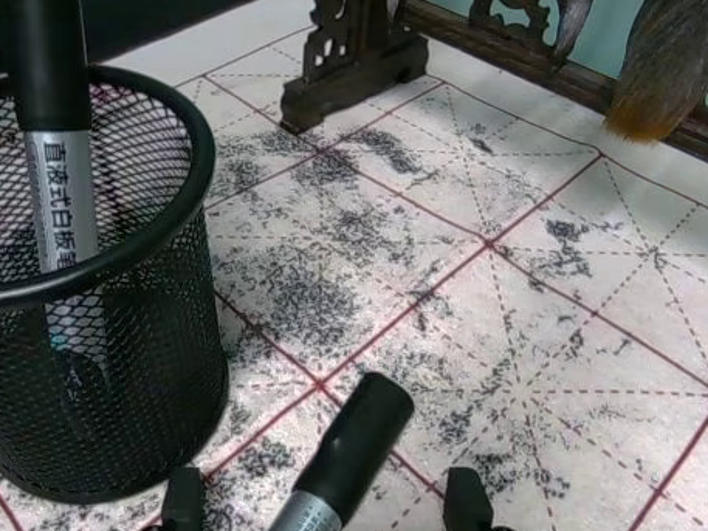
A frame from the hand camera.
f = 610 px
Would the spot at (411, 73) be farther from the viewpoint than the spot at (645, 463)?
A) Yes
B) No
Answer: A
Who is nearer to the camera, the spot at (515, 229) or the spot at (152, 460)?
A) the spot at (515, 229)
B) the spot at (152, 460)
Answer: B
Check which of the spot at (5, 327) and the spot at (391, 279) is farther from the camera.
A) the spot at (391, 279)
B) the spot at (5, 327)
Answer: A
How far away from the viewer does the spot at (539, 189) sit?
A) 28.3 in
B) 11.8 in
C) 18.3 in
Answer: B
